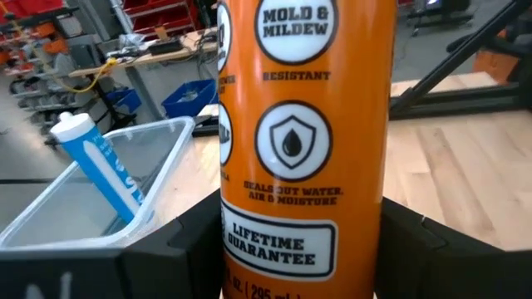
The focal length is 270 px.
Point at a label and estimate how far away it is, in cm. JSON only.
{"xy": [281, 247], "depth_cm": 6.5}
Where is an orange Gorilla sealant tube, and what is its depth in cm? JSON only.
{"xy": [305, 48], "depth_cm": 5.7}
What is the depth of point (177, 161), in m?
0.379
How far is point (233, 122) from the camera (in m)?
0.067
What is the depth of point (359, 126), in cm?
6.2
